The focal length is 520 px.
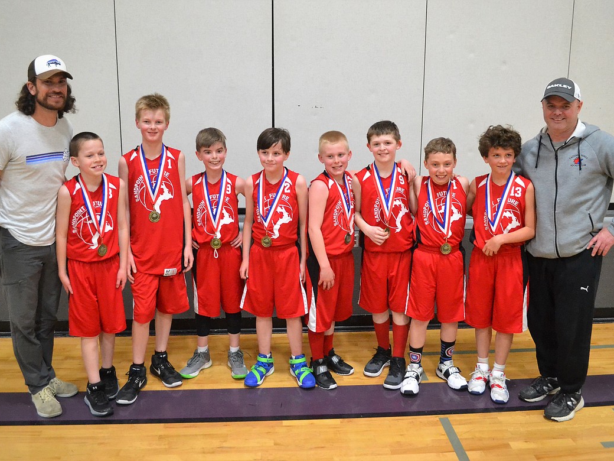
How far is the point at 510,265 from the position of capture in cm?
293

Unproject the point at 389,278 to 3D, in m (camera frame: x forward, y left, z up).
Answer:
(3.15, -0.51, -0.29)

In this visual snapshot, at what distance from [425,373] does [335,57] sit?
2.36 m

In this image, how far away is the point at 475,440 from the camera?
105 inches

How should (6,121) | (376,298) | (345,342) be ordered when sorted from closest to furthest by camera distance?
(6,121), (376,298), (345,342)

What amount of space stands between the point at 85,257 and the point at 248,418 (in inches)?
49.5

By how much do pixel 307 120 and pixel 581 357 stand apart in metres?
2.43

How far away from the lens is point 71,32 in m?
3.73

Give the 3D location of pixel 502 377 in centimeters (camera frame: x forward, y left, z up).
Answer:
(309, -117, -88)

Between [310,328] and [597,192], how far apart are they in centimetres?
177

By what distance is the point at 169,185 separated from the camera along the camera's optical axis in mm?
2985

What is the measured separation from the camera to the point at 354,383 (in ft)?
10.6

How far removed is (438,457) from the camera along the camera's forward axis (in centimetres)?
254

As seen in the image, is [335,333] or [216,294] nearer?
[216,294]

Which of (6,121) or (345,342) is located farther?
(345,342)

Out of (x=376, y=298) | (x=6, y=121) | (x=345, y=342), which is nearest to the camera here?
(x=6, y=121)

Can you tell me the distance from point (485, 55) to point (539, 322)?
83.6 inches

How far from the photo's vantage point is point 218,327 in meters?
4.09

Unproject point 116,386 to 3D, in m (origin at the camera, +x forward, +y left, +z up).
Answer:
(3.07, 1.14, -0.93)

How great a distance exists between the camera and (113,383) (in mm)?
3063

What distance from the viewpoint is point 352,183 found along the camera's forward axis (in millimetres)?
3107

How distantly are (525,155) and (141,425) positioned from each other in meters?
2.63

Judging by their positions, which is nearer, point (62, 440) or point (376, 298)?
point (62, 440)
